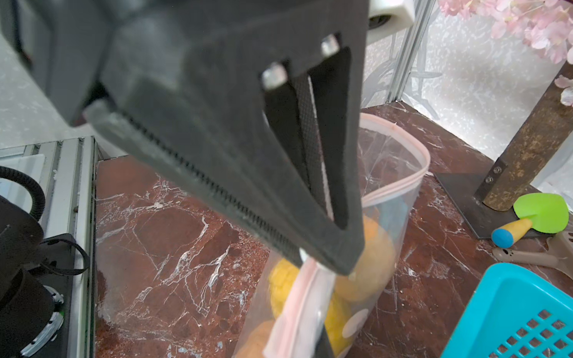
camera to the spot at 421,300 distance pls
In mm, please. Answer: 302
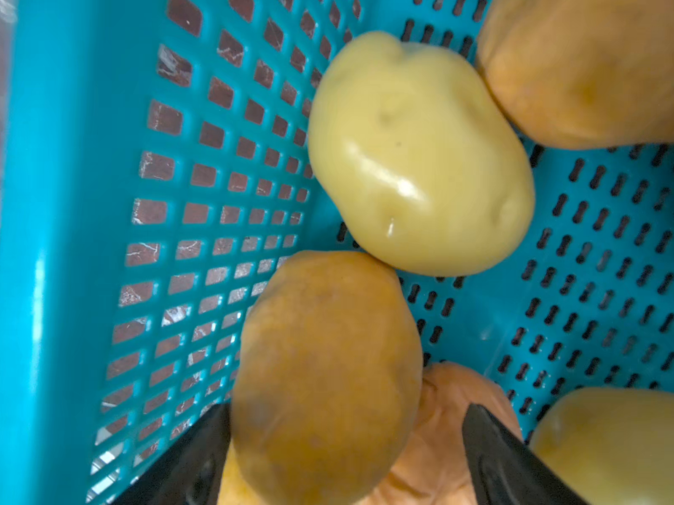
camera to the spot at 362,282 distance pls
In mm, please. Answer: 101
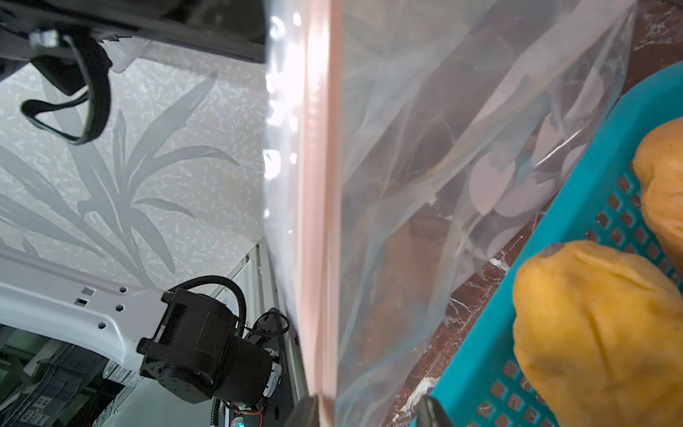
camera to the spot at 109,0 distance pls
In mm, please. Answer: 68
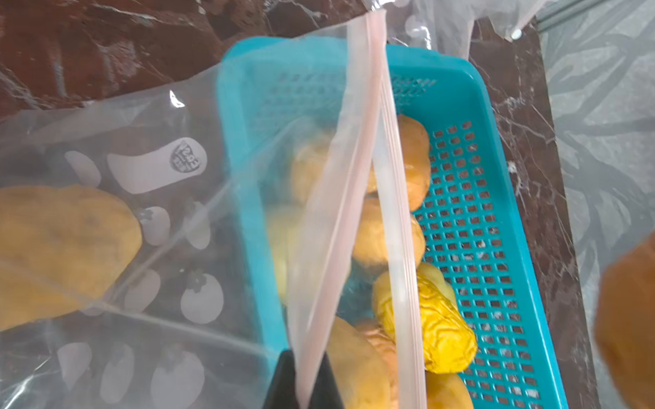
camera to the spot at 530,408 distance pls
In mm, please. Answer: 334
